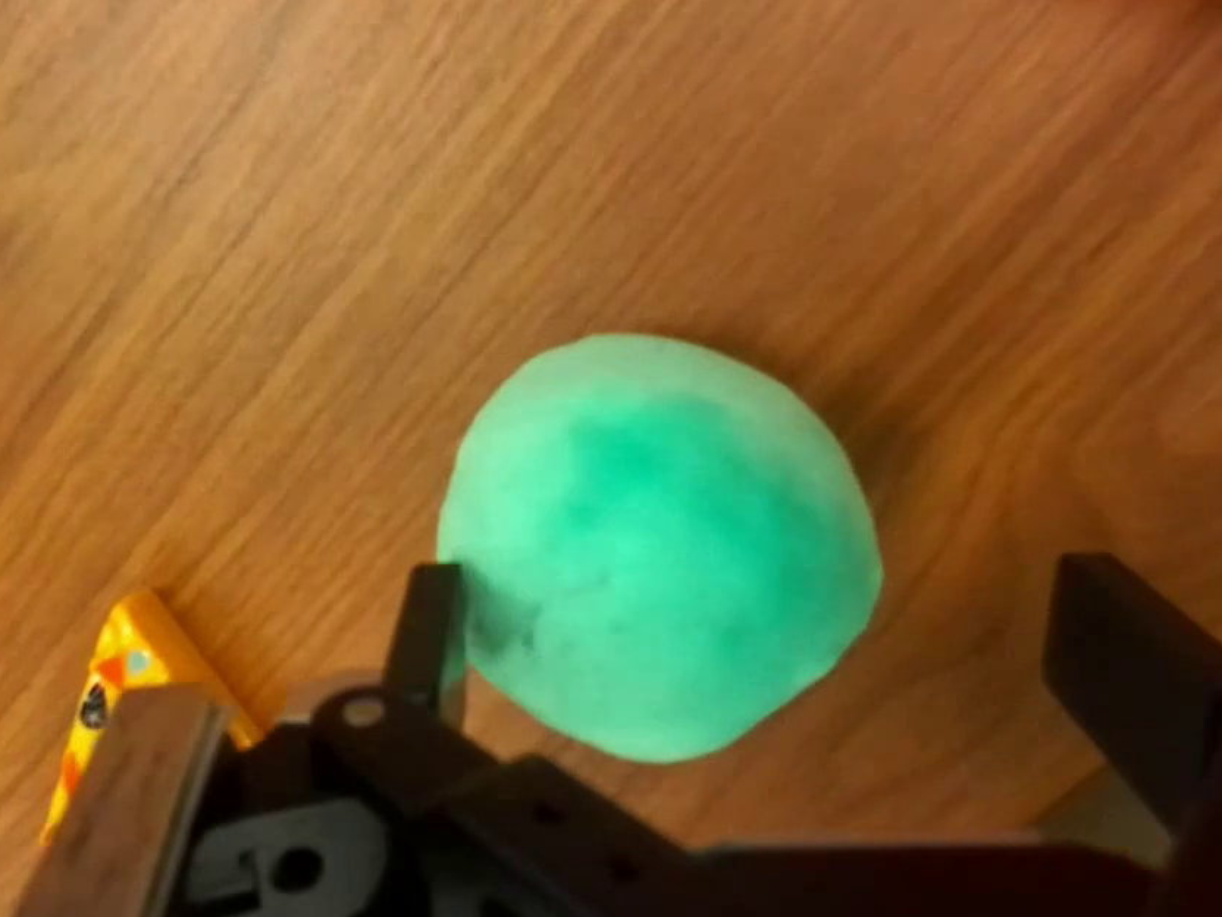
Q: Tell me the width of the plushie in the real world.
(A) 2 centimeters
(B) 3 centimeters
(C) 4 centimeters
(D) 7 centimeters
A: D
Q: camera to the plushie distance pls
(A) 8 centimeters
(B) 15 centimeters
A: B
